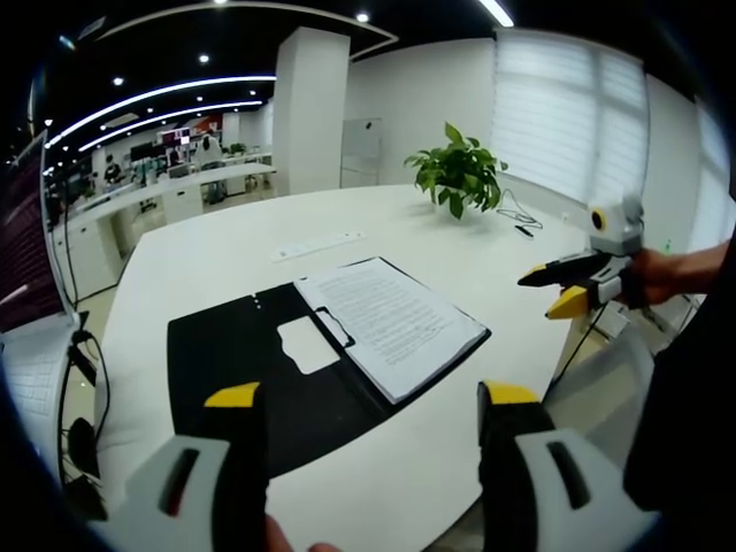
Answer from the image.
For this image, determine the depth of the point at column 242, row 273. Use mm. I'd say 484mm.
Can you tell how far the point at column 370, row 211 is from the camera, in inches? Roughly 36.4in.
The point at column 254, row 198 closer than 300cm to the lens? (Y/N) N
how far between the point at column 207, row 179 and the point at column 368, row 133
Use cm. I'd say 225.0cm.
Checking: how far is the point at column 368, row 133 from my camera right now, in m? About 3.024m from the camera.
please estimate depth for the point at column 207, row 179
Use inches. Its depth is about 69.4in.
